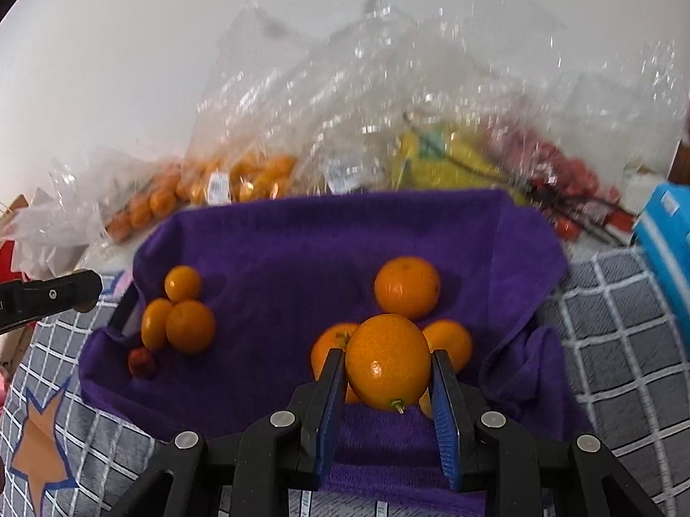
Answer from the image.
The orange seen at 388,356 is roughly thirty millimetres across.
From the lens, the orange seen at 388,356 is about one hundred five millimetres away.
From where the picture was taken, the purple towel is about two hundred fifty-four millimetres away.
